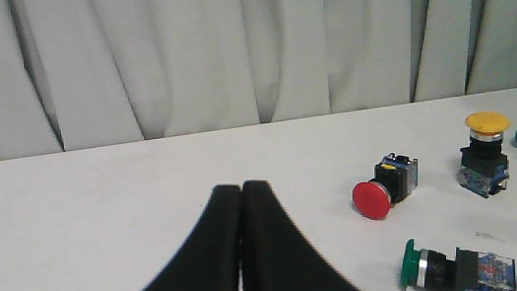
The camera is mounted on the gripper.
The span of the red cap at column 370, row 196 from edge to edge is thirty-three millimetres.
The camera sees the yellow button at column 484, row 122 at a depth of four hundred fifty-one millimetres.
